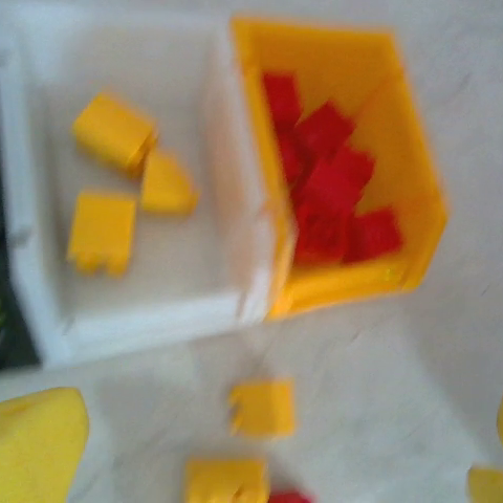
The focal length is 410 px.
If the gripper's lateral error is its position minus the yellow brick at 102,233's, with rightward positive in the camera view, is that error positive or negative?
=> Positive.
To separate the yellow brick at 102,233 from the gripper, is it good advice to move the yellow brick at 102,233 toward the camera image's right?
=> No.
